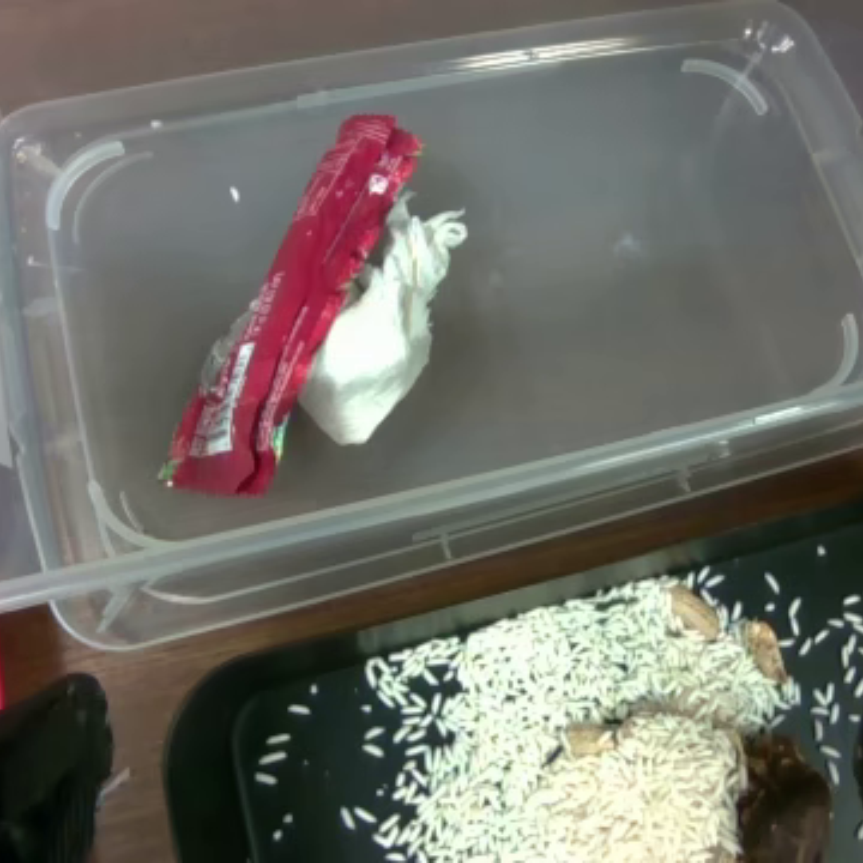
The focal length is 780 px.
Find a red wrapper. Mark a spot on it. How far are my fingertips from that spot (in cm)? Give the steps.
Where the fingertips would meet: at (480, 714), depth ~ 9.5 cm
Red wrapper: at (226, 451), depth ~ 21.0 cm
Forward = object depth - fingertip depth = 21.0 - 9.5 = 11.5 cm
Right of the fingertips ~ -6.9 cm
Down from the fingertips ~ -2.9 cm
Total distance = sqrt(forward**2 + right**2 + down**2) = sqrt(11.5**2 + (-6.9)**2 + (-2.9)**2) = 13.7 cm
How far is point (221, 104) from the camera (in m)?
0.281
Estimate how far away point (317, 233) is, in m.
0.238
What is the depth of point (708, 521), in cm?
26.0
